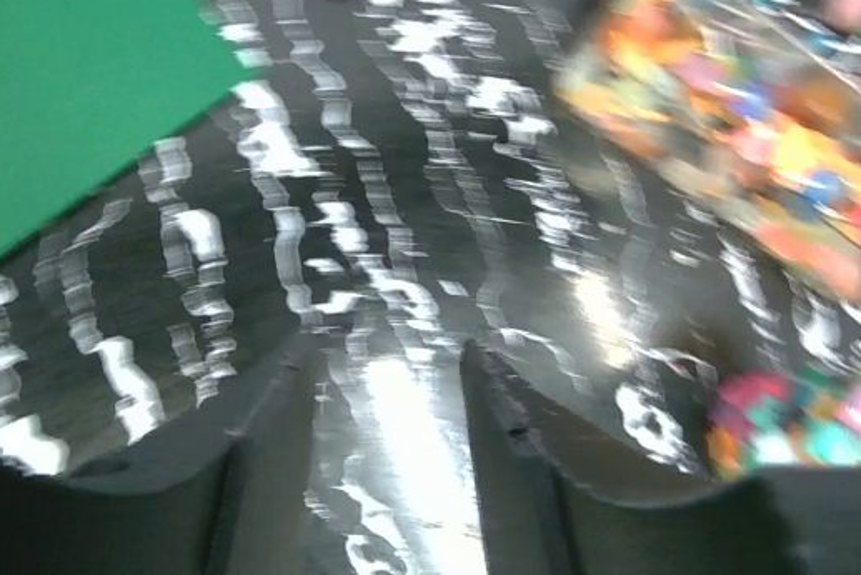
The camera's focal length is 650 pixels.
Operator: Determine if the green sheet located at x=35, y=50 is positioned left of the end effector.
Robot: yes
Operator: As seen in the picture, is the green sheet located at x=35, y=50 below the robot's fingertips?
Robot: no
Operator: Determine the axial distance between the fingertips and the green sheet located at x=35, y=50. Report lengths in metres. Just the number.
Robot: 0.203
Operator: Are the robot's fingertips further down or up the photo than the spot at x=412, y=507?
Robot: up
